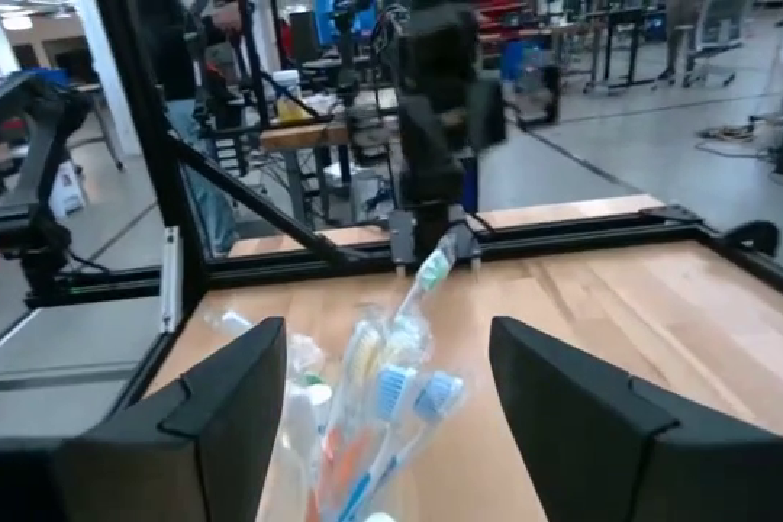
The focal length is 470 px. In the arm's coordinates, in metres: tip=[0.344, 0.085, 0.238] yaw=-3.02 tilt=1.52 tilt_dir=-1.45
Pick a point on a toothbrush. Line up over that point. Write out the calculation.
Toothbrush: pixel (396, 382)
Where the gripper would land: below the image
Gap right in the image ~ 0.000 m
Gap up in the image ~ 0.088 m
Image right, in the arm's axes = (cos(yaw), sin(yaw)) = (cos(-3.02), sin(-3.02)) = (-0.993, -0.121)
Image up, in the arm's axes = (-sin(yaw), cos(yaw)) = (0.121, -0.993)
Move = gap right * image right + gap up * image up = 0.000 * (-0.993, -0.121) + 0.088 * (0.121, -0.993) = (0.011, -0.087) m
Goal = tip + move = (0.344, 0.085) + (0.011, -0.087) = (0.355, -0.002) m
Length of the move = sqrt(0.011**2 + (-0.087)**2) = 0.088 m
Already lined up (within 0.02 m)? 0.088 >= 0.02, so no
